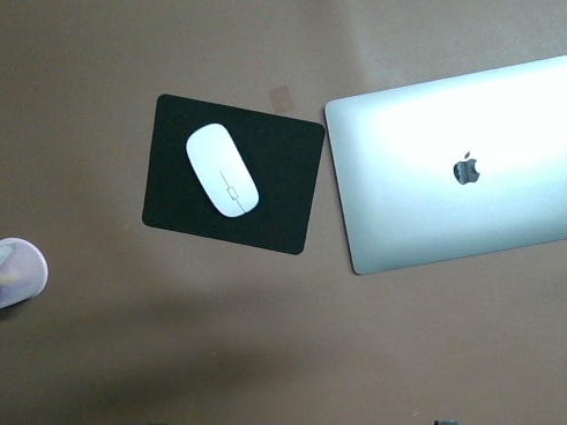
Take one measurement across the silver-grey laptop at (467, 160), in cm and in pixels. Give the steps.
True size: about 20.8 cm
Endpoints: (452, 78), (484, 252)
Size in pixels = sqrt((484 - 452)^2 + (252 - 78)^2) = 177 px
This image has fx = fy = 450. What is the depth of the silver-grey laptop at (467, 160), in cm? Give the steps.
Distance = focal length * true size / size in pixels = 450 * 20.8 / 177 = 52.9 cm
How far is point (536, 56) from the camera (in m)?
0.511
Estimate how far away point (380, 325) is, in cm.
57.2
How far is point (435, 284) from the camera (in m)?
0.561
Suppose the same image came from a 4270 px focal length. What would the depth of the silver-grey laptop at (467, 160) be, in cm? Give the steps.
Distance = focal length * true size / size in pixels = 4270 * 20.8 / 177 = 501.8 cm
